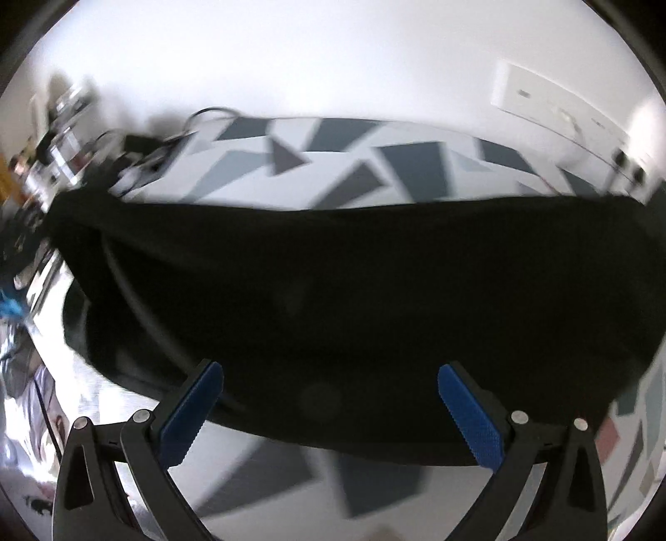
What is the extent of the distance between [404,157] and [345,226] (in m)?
0.146

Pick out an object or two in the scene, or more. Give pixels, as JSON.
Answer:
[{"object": "plain white wall", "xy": [291, 62]}]

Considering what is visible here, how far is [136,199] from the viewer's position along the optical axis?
0.997 feet

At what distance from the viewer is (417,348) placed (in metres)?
0.179

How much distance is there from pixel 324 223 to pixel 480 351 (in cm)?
17.1

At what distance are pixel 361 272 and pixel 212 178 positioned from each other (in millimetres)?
241

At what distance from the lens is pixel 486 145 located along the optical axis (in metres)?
0.292

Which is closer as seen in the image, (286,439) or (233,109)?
(286,439)

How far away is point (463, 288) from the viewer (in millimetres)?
197

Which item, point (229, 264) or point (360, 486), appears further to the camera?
point (229, 264)

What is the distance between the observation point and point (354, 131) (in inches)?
12.49

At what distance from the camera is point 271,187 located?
10.87 inches

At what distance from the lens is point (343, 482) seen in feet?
0.468

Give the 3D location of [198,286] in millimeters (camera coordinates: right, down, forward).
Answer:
(-123, 4, 213)

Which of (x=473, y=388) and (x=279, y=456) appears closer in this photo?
(x=473, y=388)

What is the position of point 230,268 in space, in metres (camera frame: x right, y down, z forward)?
(-0.090, -0.013, 0.215)

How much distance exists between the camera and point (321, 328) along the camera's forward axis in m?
0.191

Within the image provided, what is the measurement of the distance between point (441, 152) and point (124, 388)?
1.534ft
